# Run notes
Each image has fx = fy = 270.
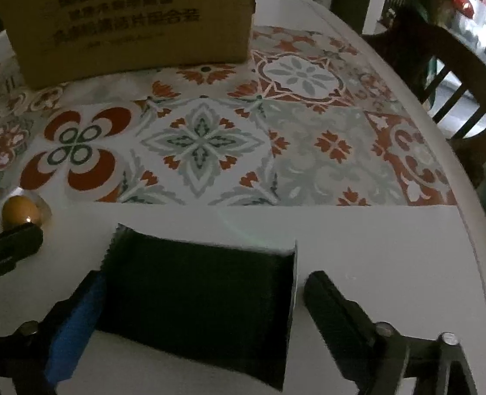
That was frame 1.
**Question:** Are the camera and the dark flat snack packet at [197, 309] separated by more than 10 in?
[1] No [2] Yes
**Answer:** 1

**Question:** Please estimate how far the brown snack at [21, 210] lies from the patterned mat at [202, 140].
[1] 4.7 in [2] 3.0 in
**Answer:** 1

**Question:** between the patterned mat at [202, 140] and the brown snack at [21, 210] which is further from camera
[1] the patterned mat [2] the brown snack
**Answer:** 1

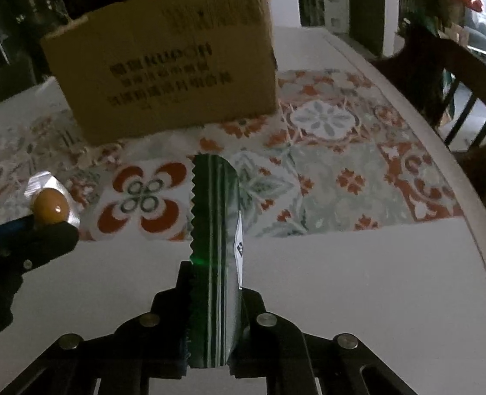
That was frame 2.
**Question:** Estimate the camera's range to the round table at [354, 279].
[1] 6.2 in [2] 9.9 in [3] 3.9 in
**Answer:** 1

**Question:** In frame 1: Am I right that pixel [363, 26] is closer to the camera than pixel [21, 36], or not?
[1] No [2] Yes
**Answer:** 1

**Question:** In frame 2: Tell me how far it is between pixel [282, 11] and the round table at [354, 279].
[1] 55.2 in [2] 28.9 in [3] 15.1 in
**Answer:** 1

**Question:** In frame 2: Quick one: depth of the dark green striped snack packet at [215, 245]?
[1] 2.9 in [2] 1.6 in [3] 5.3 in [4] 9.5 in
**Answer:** 1

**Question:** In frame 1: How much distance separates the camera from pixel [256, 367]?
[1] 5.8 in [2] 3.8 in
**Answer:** 2

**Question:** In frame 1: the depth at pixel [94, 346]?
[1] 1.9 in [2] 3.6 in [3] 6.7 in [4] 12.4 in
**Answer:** 2

